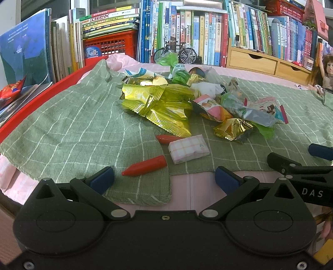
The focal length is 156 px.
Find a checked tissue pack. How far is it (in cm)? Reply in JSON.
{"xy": [188, 148], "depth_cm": 16.2}
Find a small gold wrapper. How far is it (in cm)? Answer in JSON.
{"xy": [233, 129], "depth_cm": 18.5}
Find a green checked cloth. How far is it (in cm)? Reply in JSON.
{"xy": [73, 124], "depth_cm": 20.8}
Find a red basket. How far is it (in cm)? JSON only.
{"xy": [110, 44], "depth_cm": 49.9}
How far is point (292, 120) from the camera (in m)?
0.238
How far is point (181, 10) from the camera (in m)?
0.461
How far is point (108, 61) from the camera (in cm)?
46.2
